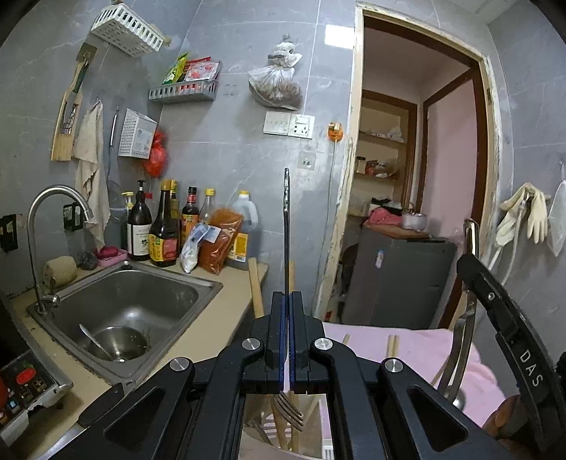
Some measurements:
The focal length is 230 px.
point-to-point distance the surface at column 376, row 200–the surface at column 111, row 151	77.3 in
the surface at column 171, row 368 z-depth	2.4 in
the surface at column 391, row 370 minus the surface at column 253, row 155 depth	-27.7 in
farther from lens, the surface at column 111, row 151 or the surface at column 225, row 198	the surface at column 225, row 198
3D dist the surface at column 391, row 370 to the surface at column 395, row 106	91.4 in
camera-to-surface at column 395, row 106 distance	69.0 in
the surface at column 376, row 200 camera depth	76.4 in
